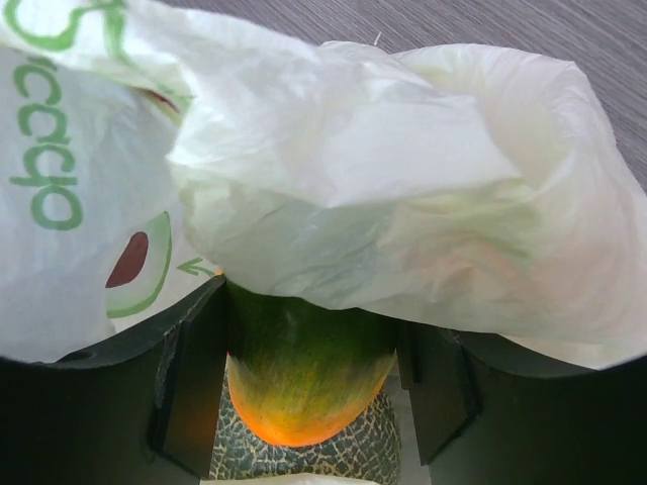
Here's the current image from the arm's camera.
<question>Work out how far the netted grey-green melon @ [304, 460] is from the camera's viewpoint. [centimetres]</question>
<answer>17.6 centimetres</answer>
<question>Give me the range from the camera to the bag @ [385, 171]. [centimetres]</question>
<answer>8.2 centimetres</answer>
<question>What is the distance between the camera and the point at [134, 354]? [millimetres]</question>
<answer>74 millimetres</answer>
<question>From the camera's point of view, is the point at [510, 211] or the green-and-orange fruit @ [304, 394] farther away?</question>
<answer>the green-and-orange fruit @ [304, 394]</answer>
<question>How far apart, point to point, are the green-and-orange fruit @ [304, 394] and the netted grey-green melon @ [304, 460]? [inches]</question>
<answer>3.2 inches</answer>
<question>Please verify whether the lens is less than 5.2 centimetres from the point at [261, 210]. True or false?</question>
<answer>false</answer>
